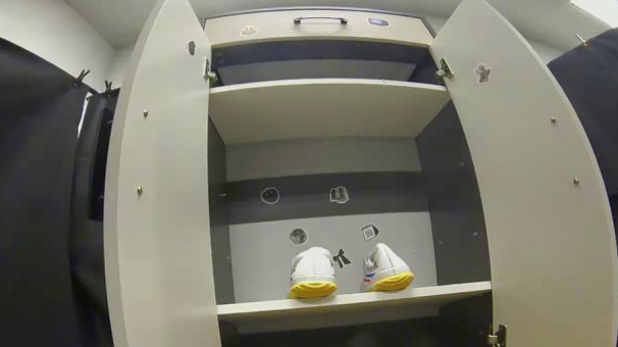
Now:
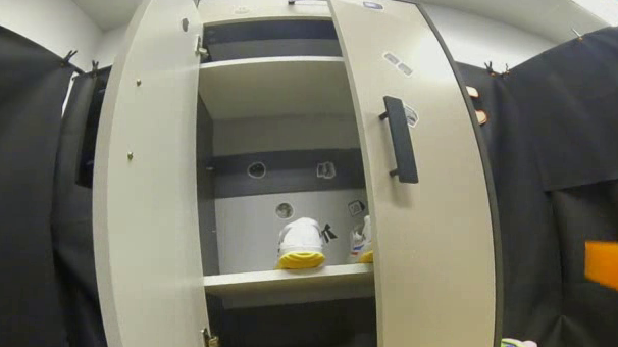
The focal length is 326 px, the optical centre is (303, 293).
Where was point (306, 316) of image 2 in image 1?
[320, 341]
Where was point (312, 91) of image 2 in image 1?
[323, 114]
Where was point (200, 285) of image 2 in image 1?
[213, 312]
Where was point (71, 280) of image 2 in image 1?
[89, 303]
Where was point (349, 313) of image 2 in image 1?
[361, 339]
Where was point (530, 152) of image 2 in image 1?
hidden
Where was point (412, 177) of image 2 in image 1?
moved
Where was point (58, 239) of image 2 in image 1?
[75, 261]
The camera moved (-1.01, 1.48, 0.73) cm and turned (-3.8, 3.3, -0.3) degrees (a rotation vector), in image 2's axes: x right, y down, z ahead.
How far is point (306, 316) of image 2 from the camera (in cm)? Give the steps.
In image 1: (320, 341)
Lens distortion: too large to triangulate
Depth by eye ≈ 77.5 cm
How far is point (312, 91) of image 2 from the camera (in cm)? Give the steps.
In image 1: (323, 114)
Lens distortion: too large to triangulate
Depth by eye ≈ 57.4 cm
